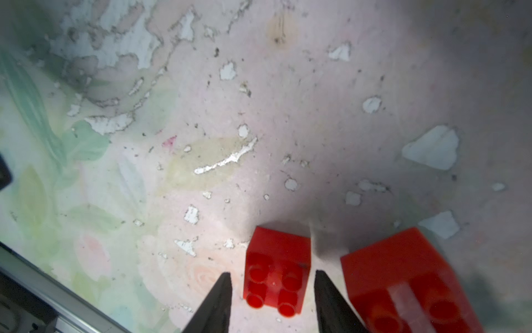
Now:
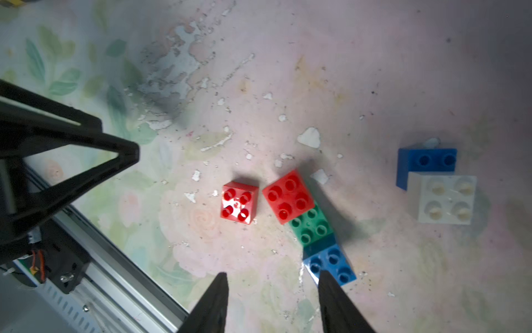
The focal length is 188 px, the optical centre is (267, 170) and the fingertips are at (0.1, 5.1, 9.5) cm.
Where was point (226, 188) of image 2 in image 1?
[254, 254]
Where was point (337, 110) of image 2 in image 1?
[520, 84]
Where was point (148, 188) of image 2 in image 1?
[115, 231]
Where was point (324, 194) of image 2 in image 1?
[445, 256]
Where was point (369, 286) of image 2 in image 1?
out of view
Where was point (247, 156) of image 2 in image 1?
[288, 184]
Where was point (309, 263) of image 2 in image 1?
out of view
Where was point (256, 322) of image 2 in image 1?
out of view
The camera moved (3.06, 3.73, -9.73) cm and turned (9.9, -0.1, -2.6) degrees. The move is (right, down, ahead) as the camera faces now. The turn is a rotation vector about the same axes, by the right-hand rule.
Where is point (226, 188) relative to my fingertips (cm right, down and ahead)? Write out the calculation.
Match in image 1: (254, 254)
Lens distortion: small
With the camera's turn undone = (254, 254) rotated by (-9.9, 0.1, 2.6) degrees = (248, 296)
Shift in y = 296 - 188 = 108 px
Pixels from centre = 296 - 170 = 126 px
Depth = (focal length * move down - pixels from centre * move ahead) / shift = (188 * 3.73 - 126 * (-9.73)) / 108 = (701.24 - (-1225.98)) / 108 = 1927.22 / 108 = 17.8 cm
Right of the camera = (x - centre x) * depth / focal length = (226 - 267) * 17.8 / 188 = -3.9 cm
Down from the camera = (y - centre y) * depth / focal length = (188 - 170) * 17.8 / 188 = 1.7 cm
Offset = (right, down, depth) - fingertips = (-3.9, 1.7, 17.8) - (0.1, 5.1, 9.5) = (-4.0, -3.4, 8.3) cm
Would the fingertips close on that exact spot? no
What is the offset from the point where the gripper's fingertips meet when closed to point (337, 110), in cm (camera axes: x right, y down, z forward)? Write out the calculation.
Match in image 1: (520, 84)
Lens distortion: small
With the camera's turn undone = (520, 84) rotated by (-9.9, 0.1, 2.6) degrees = (510, 131)
Shift in x = 510 - 337 = 173 px
Pixels from centre = 510 - 267 = 243 px
Depth = (focal length * move right - pixels from centre * move ahead) / shift = (188 * 3.06 - 243 * (-9.73)) / 173 = (575.28 - (-2364.39)) / 173 = 2939.67 / 173 = 17.0 cm
Right of the camera ~ 6.4 cm
Down from the camera ~ -5.1 cm
Offset = (right, down, depth) - fingertips = (6.4, -5.1, 17.0) - (0.1, 5.1, 9.5) = (6.3, -10.2, 7.5) cm
Would the fingertips close on that exact spot? no
